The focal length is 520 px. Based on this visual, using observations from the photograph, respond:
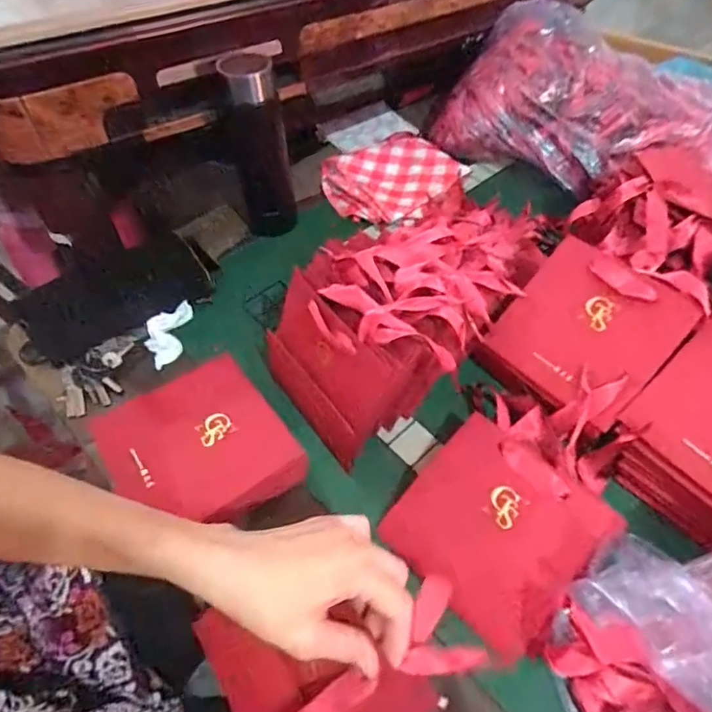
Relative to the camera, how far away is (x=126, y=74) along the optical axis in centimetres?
48.9

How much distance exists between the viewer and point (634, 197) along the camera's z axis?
1.763 feet

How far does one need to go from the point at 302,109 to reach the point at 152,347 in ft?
1.189

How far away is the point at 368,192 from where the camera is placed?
0.671m

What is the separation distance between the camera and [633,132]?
0.634 m

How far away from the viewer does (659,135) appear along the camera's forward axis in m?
0.617

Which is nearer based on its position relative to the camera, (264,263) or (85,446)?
(85,446)

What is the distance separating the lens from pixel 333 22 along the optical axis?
0.578m

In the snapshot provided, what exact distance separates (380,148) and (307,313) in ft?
1.219

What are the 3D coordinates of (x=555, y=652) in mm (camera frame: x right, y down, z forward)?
(144, 210, 381)

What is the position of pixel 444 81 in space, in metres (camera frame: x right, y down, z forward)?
(0.143, -0.442, 0.792)

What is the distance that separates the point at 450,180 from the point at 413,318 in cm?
31.9

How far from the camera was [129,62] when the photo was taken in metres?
0.484

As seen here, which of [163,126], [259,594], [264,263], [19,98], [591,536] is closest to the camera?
[259,594]

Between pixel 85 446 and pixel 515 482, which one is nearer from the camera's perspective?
pixel 515 482

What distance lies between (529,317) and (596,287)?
68 millimetres

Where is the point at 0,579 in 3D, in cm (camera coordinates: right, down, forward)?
(-29.8, 18.5, 45.6)

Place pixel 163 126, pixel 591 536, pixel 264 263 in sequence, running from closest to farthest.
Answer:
pixel 591 536 < pixel 163 126 < pixel 264 263

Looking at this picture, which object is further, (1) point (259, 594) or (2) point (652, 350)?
(2) point (652, 350)

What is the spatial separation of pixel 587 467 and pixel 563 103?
506 millimetres

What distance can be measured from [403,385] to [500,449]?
101 mm

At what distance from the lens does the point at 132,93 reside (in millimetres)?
507

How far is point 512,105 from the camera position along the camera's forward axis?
0.663m
